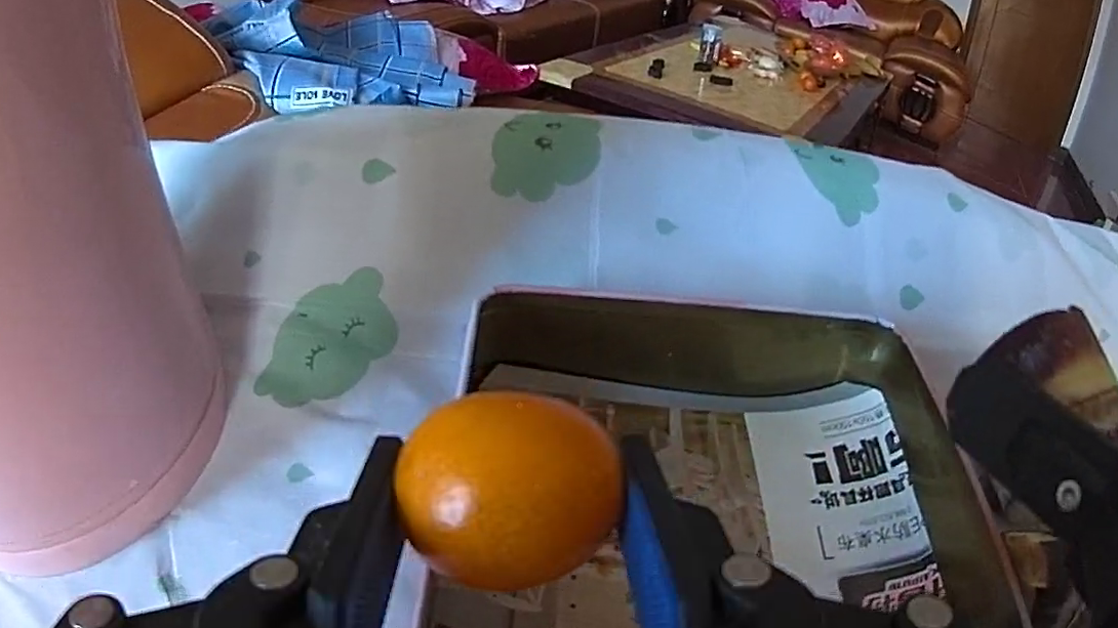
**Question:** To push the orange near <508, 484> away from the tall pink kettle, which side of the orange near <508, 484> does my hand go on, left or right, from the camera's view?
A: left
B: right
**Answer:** A

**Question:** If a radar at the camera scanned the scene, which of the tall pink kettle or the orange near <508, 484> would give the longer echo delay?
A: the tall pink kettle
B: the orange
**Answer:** A

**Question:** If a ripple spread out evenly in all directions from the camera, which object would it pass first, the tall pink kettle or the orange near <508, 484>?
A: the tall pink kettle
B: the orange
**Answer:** B

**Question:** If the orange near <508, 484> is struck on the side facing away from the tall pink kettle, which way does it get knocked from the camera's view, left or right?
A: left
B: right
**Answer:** A

